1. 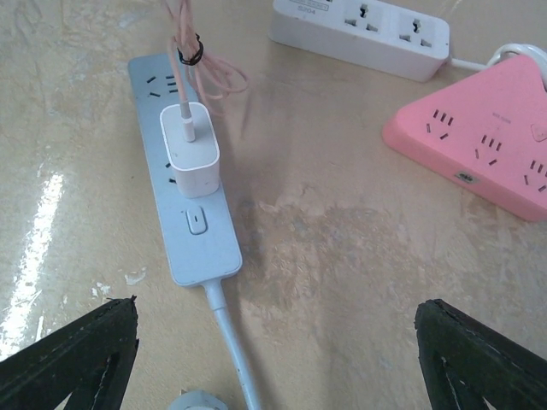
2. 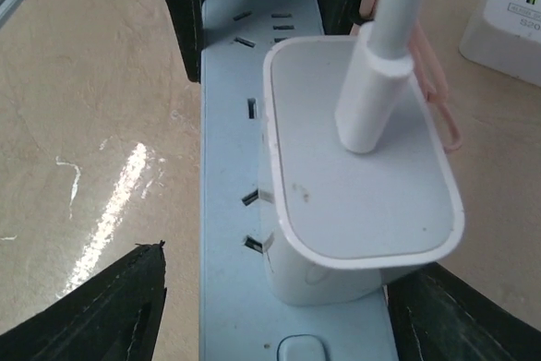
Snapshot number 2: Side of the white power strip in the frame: right.
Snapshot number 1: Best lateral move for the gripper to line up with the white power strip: right.
